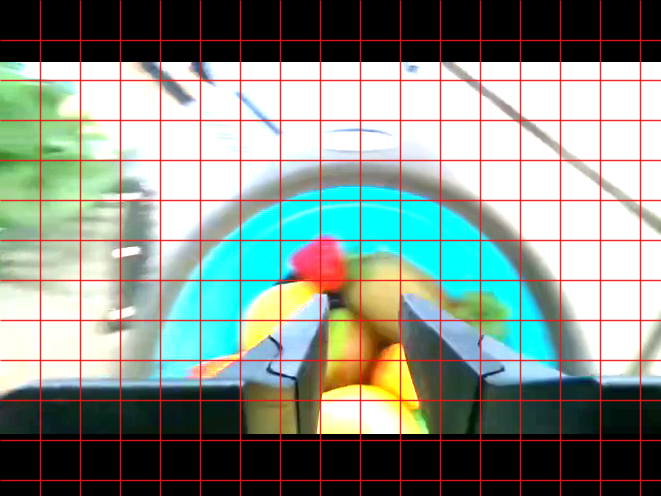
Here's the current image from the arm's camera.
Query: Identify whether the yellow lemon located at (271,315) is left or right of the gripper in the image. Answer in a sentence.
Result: From the hand's current position, the yellow lemon located at (271,315) is to the left.
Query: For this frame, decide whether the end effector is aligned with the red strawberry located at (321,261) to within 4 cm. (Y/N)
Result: Y
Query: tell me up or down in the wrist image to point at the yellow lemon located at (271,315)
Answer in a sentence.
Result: In the wrist camera frame, the gripper points at the yellow lemon located at (271,315) by going down.
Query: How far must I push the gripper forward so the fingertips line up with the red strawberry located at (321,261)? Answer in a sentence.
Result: The remaining forward travel before the fingers are even with the red strawberry located at (321,261) is 6.6 cm.
